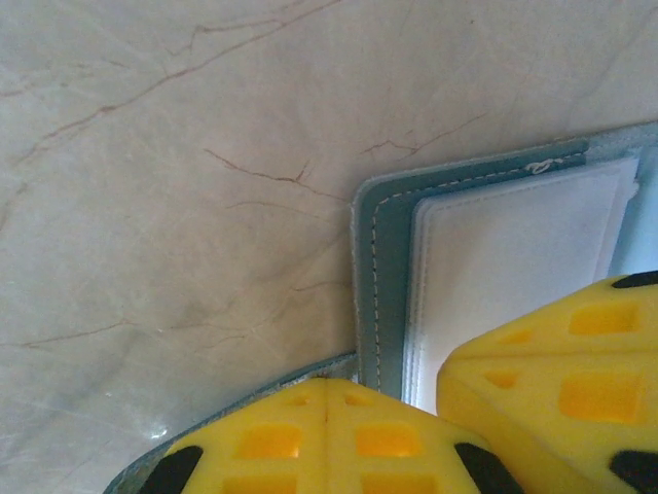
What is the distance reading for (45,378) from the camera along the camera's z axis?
2.69 inches

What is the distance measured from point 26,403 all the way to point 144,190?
0.142ft

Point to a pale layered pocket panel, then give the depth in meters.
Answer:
[514,257], 0.093 meters

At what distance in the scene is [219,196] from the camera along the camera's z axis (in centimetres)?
6.7

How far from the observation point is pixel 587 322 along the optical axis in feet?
0.239

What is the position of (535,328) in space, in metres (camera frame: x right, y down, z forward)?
(0.039, 0.015, 0.073)

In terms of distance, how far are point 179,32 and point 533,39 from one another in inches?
2.60

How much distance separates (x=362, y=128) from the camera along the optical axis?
0.072 m

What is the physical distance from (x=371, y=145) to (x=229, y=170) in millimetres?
26

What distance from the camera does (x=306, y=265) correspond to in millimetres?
79

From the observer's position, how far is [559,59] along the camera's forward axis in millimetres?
83

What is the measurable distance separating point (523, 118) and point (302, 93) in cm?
5.0

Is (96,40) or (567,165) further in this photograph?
(567,165)

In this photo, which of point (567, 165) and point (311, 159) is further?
point (567, 165)

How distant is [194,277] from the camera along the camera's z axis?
0.072 meters

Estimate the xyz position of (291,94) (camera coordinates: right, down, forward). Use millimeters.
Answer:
(-5, -25, 65)

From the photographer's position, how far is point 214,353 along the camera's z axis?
7.9 cm
